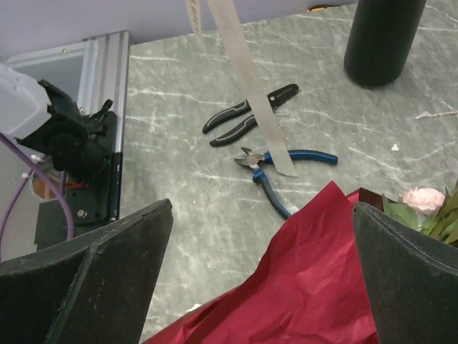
1. Seen through the back of a slide of this image, which side holds the red paper near (307, 287), right or left?
a: right
b: left
b
2. Which half of the photo could be discarded by mistake without losing the part of the red paper near (307, 287), left or right?
a: left
b: right
a
